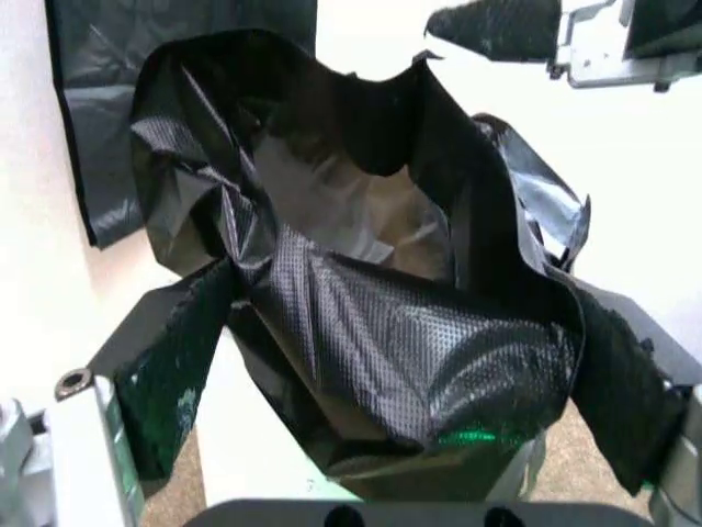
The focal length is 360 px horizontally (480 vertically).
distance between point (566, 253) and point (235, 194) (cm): 26.2
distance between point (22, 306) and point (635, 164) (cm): 88.7
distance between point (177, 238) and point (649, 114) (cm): 74.2
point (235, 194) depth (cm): 11.3
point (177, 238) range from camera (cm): 12.5
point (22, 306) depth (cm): 37.4
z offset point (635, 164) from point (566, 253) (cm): 33.2
